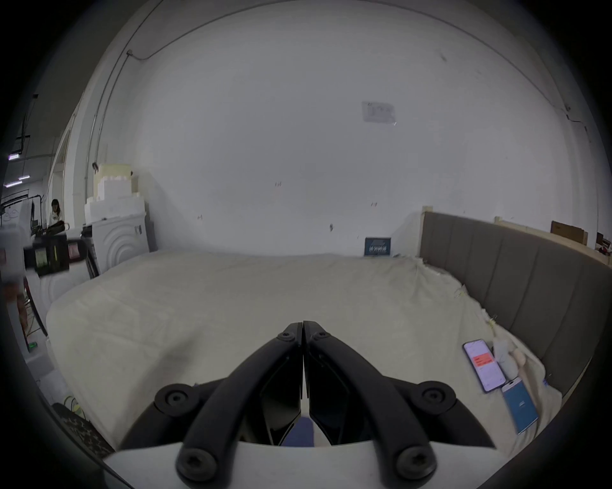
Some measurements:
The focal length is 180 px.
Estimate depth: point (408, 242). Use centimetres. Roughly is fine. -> The depth is 109 cm.
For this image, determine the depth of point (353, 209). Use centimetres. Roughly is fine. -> The depth is 109 cm.
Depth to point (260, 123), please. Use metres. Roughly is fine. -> Roughly 1.02 m.
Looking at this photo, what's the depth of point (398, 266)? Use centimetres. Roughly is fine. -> Roughly 86 cm from the viewpoint.
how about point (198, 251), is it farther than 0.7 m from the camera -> Yes
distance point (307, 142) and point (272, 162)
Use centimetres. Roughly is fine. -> About 26 cm, straight-line.
